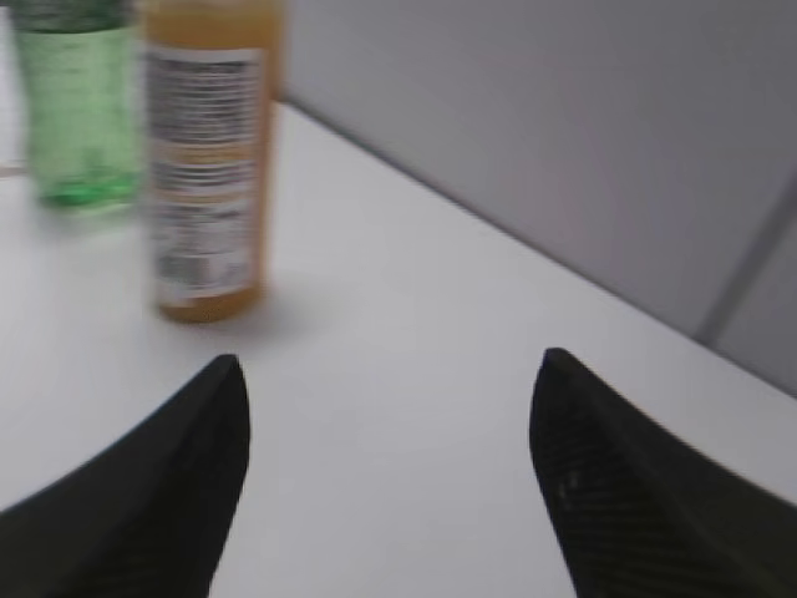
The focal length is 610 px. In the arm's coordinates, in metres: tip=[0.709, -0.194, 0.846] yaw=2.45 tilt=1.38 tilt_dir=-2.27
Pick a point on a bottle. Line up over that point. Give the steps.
Bottle: pixel (214, 50)
Spot straight below the gripper: below the image
Error right in the image ≈ -0.059 m
Error up in the image ≈ 0.134 m
Image right, in the arm's axes = (cos(yaw), sin(yaw)) = (cos(2.45), sin(2.45)) = (-0.770, 0.638)
Image up, in the arm's axes = (-sin(yaw), cos(yaw)) = (-0.638, -0.770)
Move = error right × image right + error up × image up = -0.059 × (-0.770, 0.638) + 0.134 × (-0.638, -0.770) = (-0.040, -0.141) m
Goal = tip + move = (0.709, -0.194) + (-0.040, -0.141) = (0.669, -0.335) m
Length of the move = √((-0.040)² + (-0.141)²) = 0.147 m
Lined up before moving (within 0.02 m)? 0.147 ≥ 0.02, so no
